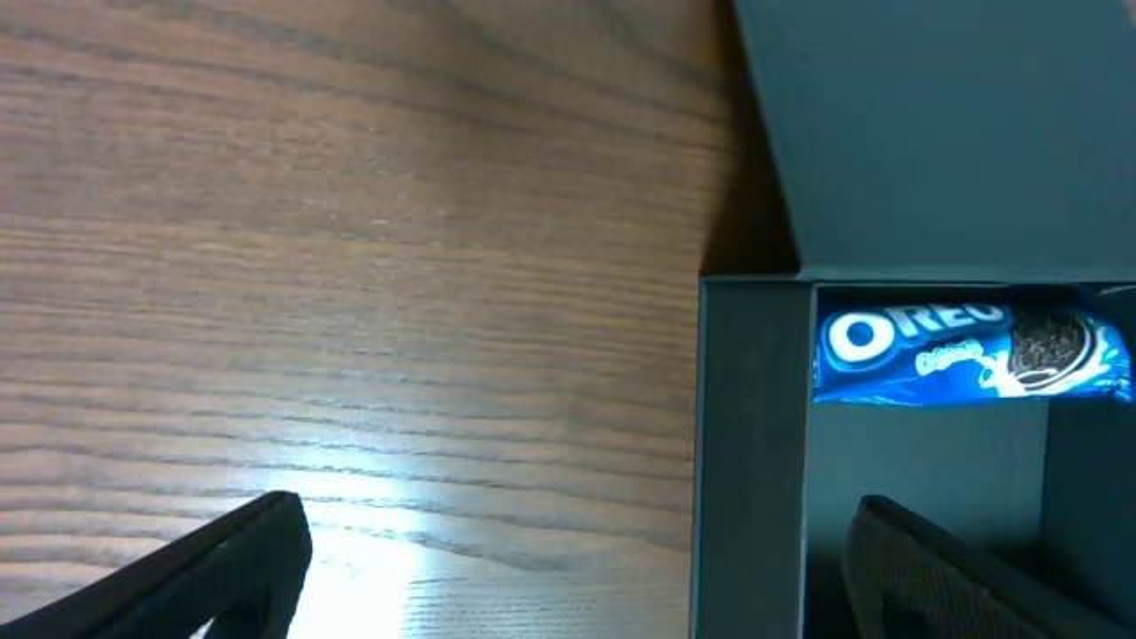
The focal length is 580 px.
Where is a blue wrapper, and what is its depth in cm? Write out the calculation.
Location: (936, 354)
Opposite edges: (970, 304), (972, 401)
Apparent size = sqrt((972 - 970)**2 + (401 - 304)**2) = 97 px
Actual size ~ 4.2 cm
Depth = focal length * actual size / apparent size = 580 * 4.2 / 97 = 25.1 cm
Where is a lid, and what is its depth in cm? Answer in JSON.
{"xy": [948, 105], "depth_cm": 22.2}
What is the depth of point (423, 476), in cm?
24.5
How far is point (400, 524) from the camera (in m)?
0.245
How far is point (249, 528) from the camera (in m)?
0.080
